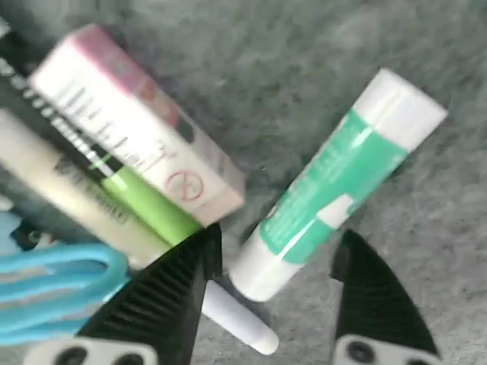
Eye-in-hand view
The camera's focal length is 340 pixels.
The tube measures 0.019 metres across.
Taking its longest dimension, the tube measures about 0.082 metres.
Taking depth into account, the tube near [334, 176] and the pink box near [136, 122] are 0.055 metres apart.
